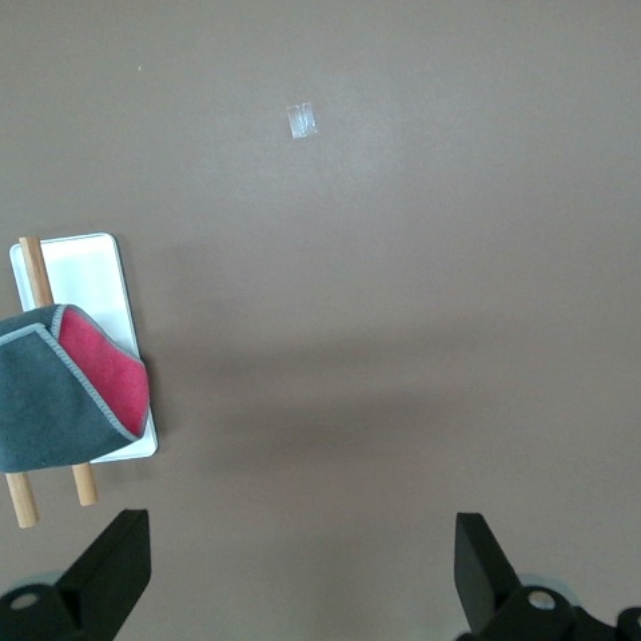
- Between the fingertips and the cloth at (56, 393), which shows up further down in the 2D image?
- the fingertips
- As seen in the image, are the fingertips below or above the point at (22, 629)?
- above
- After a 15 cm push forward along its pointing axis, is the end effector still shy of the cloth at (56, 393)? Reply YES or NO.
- YES
